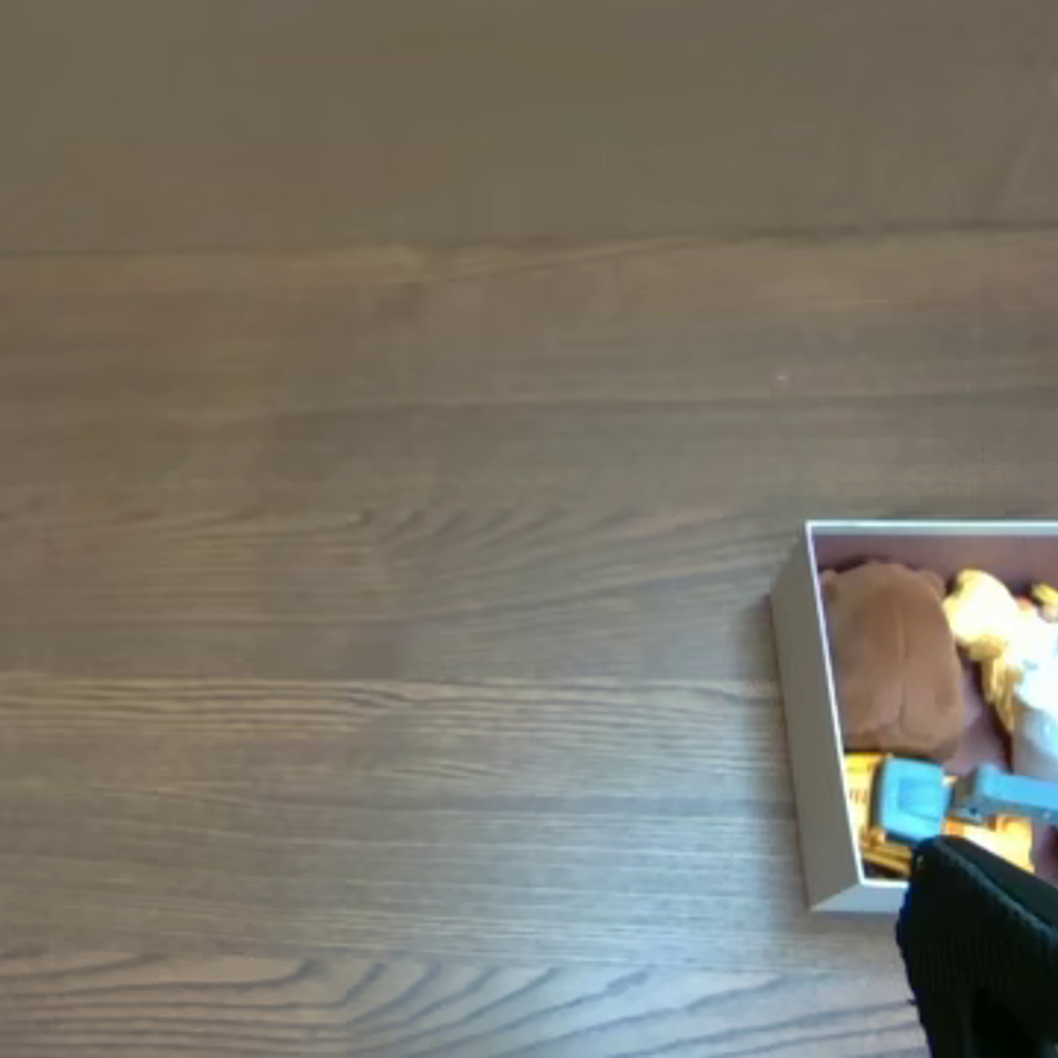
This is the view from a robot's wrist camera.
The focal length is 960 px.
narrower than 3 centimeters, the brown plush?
no

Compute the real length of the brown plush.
roughly 10.0 centimeters

